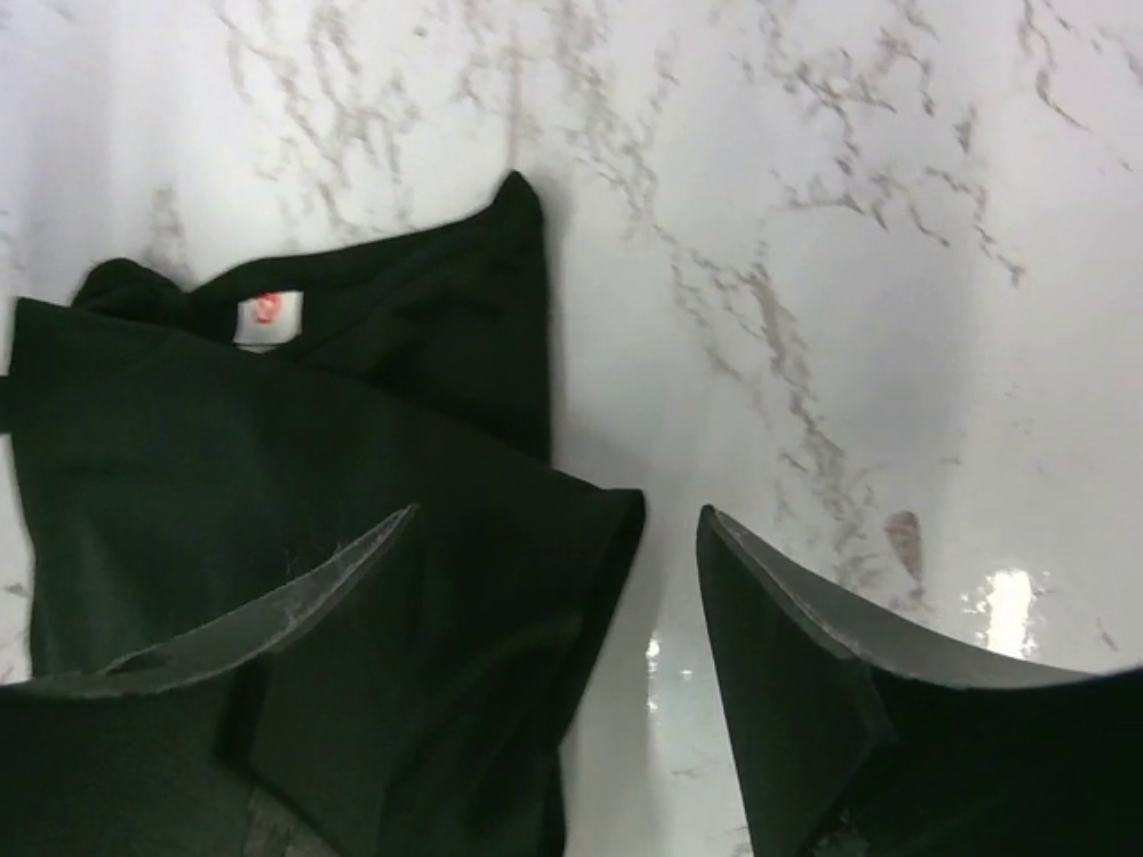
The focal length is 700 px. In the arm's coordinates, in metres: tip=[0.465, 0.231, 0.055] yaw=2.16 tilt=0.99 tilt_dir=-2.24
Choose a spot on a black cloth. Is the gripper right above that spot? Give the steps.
Black cloth: at (197, 472)
Spot straight below the gripper: (617, 516)
Error right in the picture ≈ -0.124 m
Error up in the picture ≈ 0.012 m
Picture right, in the arm's axes = (cos(yaw), sin(yaw)) = (cos(2.16), sin(2.16)) = (-0.556, 0.831)
Picture up, in the arm's axes = (-sin(yaw), cos(yaw)) = (-0.831, -0.556)
Move = error right * picture right + error up * picture up = -0.124 * (-0.556, 0.831) + 0.012 * (-0.831, -0.556) = (0.059, -0.110) m
Goal = tip + move = (0.465, 0.231) + (0.059, -0.110) = (0.524, 0.121) m
Distance to move = sqrt(0.059^2 + (-0.110)^2) = 0.125 m
Lined up (within 0.02 m)? 0.125 >= 0.02, so no
